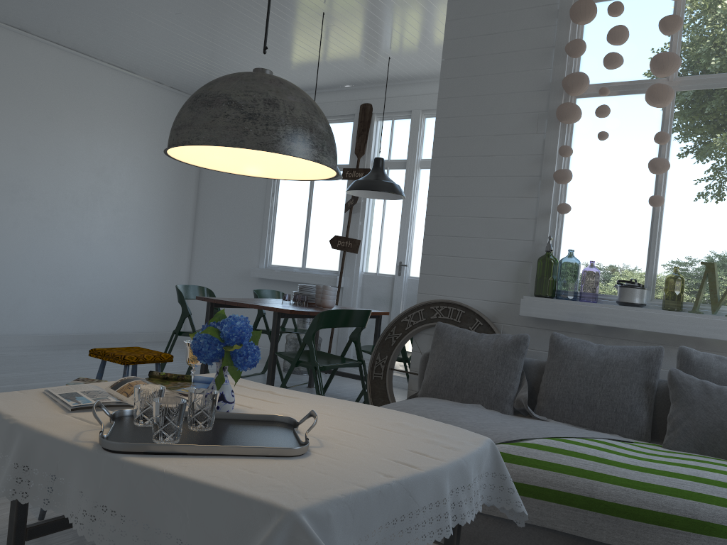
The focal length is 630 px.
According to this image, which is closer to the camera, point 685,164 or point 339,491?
point 339,491

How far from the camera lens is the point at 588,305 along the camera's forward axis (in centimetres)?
394

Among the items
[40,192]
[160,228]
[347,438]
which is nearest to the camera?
[347,438]

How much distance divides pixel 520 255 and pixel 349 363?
1.57 metres

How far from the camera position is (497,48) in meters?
4.53

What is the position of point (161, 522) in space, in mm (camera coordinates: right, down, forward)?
(-499, 591, 1556)

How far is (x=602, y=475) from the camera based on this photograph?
2737 millimetres

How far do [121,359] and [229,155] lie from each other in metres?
2.27

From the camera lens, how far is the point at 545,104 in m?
4.31

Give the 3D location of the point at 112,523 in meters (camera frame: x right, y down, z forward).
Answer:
(-0.64, 0.61, 1.61)

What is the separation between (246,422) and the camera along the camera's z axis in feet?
6.84

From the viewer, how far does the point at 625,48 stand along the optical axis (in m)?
4.11

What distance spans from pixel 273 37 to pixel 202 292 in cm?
280

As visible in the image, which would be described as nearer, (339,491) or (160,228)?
(339,491)

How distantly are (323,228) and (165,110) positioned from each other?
297cm

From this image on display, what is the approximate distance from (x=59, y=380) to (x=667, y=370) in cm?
510

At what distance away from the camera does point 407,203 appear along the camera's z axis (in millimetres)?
7565

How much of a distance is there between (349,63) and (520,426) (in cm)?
522

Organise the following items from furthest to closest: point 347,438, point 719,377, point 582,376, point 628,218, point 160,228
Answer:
1. point 160,228
2. point 628,218
3. point 582,376
4. point 719,377
5. point 347,438

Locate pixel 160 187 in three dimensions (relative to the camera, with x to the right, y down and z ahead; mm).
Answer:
(-2917, -1385, 9059)

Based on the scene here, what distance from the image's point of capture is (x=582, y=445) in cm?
301

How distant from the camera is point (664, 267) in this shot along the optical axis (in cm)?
392

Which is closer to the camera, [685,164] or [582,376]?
[582,376]
